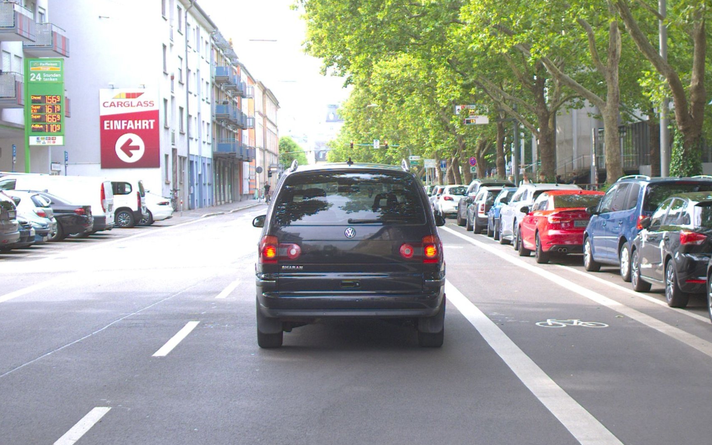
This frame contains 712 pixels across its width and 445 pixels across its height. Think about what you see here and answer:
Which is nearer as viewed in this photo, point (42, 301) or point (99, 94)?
point (42, 301)

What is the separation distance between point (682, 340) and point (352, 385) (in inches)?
174

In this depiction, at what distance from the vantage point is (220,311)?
17189mm

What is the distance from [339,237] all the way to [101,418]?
10.7 ft

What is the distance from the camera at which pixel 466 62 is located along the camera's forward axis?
67.3 m

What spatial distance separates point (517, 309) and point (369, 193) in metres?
5.60

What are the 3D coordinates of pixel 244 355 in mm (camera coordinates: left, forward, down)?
(1018, 13152, 1204)

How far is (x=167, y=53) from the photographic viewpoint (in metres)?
73.2

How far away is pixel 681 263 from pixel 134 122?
5751 centimetres

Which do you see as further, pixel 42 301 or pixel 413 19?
pixel 413 19

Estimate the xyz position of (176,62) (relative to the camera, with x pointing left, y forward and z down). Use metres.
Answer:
(9.23, 73.73, -8.18)

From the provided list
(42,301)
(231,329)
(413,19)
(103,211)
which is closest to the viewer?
(231,329)

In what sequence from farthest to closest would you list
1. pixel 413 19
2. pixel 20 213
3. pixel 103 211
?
pixel 413 19, pixel 103 211, pixel 20 213

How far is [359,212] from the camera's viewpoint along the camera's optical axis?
12281 millimetres

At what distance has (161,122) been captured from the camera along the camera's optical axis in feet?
240

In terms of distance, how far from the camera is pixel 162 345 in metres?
13.9

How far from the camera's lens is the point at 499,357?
42.3ft

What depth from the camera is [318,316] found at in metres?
12.2

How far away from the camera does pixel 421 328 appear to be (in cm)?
1250

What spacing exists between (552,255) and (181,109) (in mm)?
51133

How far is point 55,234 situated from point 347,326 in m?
25.9

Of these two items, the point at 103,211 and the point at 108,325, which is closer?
the point at 108,325

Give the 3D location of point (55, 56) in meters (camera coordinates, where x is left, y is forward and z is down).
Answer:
(14.46, 69.23, -7.96)
